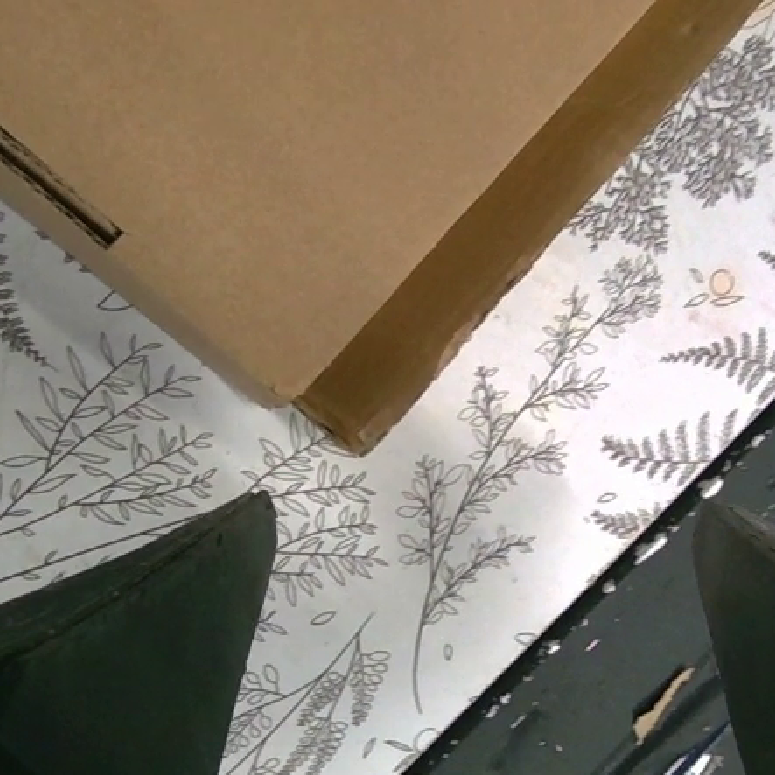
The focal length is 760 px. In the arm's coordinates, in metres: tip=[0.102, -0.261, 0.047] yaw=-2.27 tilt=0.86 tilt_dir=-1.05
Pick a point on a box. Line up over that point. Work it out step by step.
Box: at (307, 165)
Where the gripper would land: (426, 492)
Offset right in the image ≈ -0.033 m
Offset up in the image ≈ 0.066 m
Image right, in the arm's axes = (cos(yaw), sin(yaw)) = (cos(-2.27), sin(-2.27)) = (-0.644, -0.765)
Image up, in the arm's axes = (-sin(yaw), cos(yaw)) = (0.765, -0.644)
Move = offset right * image right + offset up * image up = -0.033 * (-0.644, -0.765) + 0.066 * (0.765, -0.644) = (0.072, -0.017) m
New position = tip + move = (0.102, -0.261) + (0.072, -0.017) = (0.174, -0.278) m
Distance to move = sqrt(0.072^2 + (-0.017)^2) = 0.074 m
Lined up before moving (within 0.02 m)? 0.074 >= 0.02, so no
